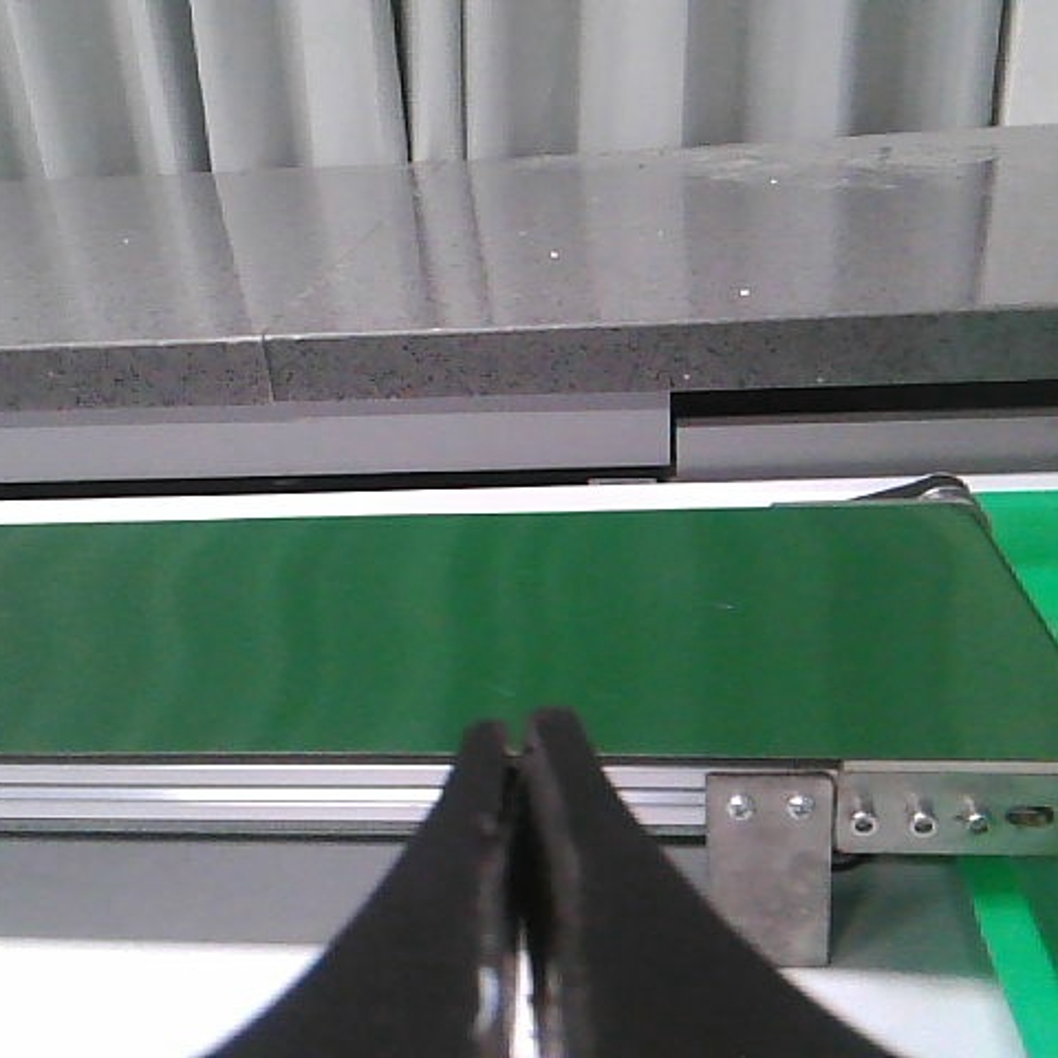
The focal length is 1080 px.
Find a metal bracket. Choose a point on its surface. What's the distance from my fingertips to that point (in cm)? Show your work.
Where the fingertips would meet: pixel (536, 801), depth ≈ 11.7 cm
Metal bracket: pixel (768, 816), depth ≈ 29.5 cm
Forward = object depth − fingertip depth = 29.5 − 11.7 = 17.8 cm
Right of the fingertips ≈ 6.7 cm
Down from the fingertips ≈ 5.3 cm
Straight-line distance = √(forward² + right² + down²) = √(17.8² + 6.7² + 5.3²) = 19.7 cm
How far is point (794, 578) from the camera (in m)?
0.379
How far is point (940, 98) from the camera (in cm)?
106.4
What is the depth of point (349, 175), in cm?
107.2
